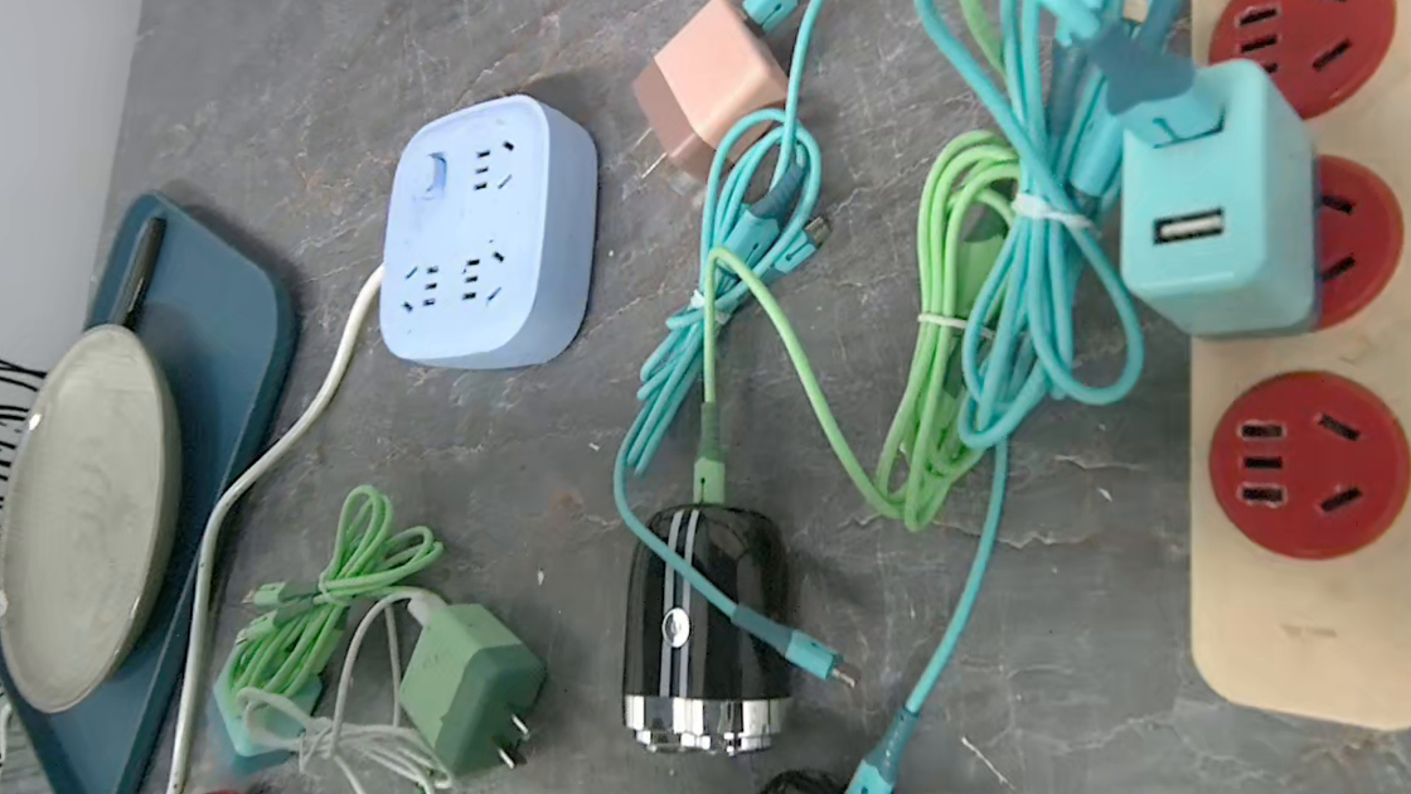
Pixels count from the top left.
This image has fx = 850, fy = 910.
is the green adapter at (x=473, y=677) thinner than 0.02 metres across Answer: nope
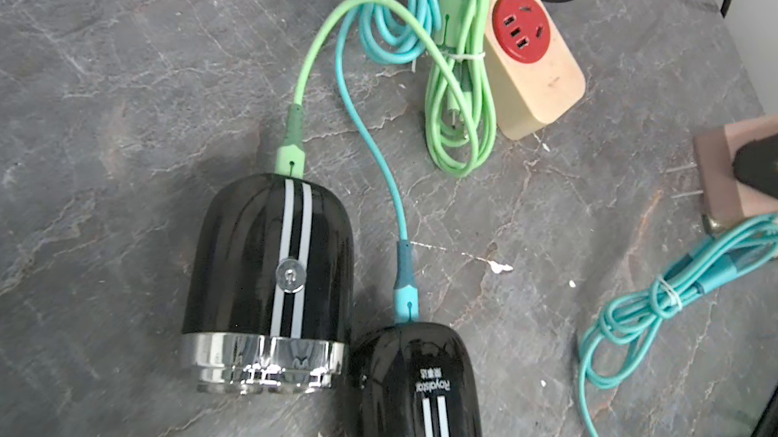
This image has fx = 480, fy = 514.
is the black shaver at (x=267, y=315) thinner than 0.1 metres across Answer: yep
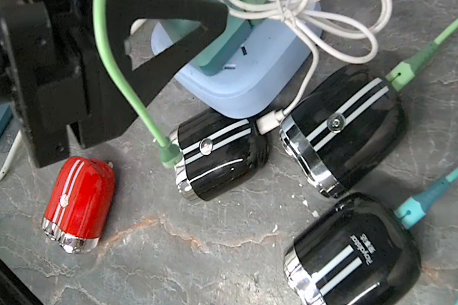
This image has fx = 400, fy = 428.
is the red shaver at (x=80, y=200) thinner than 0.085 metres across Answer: yep
